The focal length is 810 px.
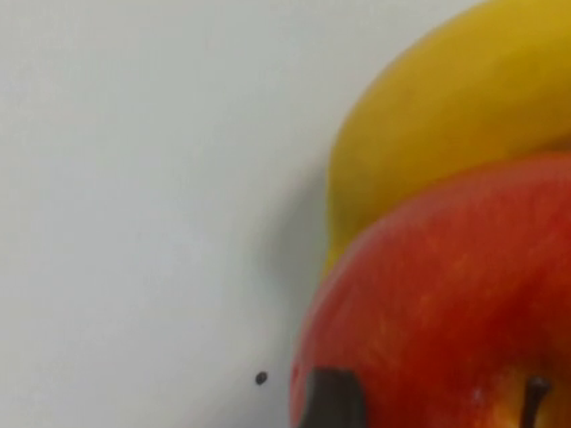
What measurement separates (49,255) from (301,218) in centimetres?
6.7

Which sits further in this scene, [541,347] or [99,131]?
[99,131]

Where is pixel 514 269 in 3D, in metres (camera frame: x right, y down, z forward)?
(0.030, 0.007, 0.107)

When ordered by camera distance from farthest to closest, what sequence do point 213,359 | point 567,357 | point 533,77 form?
point 213,359 → point 533,77 → point 567,357

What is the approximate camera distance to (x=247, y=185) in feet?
0.666

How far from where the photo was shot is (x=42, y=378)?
0.673 ft

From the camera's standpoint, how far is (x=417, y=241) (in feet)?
0.375

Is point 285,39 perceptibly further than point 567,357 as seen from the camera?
Yes

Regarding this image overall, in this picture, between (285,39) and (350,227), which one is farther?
(285,39)

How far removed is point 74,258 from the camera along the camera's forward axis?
21.0 cm

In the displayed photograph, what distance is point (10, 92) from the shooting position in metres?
0.224

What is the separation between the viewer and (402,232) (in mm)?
117

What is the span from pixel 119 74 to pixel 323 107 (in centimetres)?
5.6

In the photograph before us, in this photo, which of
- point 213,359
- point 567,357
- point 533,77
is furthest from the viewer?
point 213,359

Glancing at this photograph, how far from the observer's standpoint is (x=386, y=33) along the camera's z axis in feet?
0.662

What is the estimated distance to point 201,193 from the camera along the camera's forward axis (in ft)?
0.674

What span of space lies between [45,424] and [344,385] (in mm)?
123

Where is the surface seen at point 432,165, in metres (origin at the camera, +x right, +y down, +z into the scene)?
(0.028, -0.009, 0.154)

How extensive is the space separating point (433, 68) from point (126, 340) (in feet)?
0.330

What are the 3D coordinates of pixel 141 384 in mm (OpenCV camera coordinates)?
(-36, 42, 199)

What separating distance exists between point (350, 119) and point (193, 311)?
0.064 metres

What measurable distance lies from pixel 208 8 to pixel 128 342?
8.8cm

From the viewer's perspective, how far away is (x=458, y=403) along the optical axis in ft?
0.348
